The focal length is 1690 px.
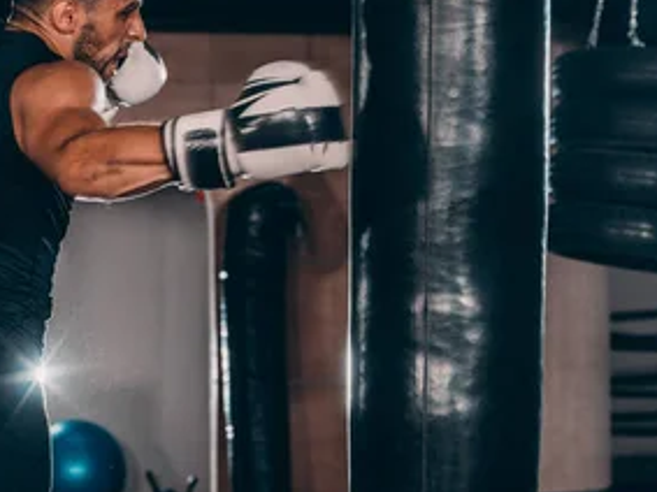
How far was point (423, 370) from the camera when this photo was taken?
3.19m

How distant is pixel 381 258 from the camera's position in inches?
127

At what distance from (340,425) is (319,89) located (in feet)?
22.6

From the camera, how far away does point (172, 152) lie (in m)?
2.53

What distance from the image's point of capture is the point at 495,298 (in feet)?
10.5

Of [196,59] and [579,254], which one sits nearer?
[579,254]

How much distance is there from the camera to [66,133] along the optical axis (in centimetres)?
246

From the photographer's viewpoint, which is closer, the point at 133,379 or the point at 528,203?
the point at 528,203

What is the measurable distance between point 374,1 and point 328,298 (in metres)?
6.13

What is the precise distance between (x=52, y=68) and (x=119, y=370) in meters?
8.86

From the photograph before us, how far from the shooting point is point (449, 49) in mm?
3237

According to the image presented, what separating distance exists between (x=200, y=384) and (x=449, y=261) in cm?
828

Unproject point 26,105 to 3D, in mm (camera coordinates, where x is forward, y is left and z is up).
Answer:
(2504, 440, 204)

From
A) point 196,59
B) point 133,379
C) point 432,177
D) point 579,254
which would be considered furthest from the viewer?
point 133,379

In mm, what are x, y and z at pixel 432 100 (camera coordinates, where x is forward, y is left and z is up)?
(3222, -199, 275)

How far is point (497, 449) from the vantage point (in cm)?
318

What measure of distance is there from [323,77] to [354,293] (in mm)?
736

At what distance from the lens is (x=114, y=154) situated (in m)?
2.45

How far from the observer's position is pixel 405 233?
10.5ft

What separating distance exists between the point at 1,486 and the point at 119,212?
888cm

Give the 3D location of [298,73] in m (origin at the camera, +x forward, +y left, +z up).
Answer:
(2.65, 0.05, 0.27)

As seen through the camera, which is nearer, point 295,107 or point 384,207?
point 295,107

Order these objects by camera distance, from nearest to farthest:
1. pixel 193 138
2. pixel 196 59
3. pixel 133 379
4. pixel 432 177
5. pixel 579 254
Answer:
1. pixel 193 138
2. pixel 432 177
3. pixel 579 254
4. pixel 196 59
5. pixel 133 379
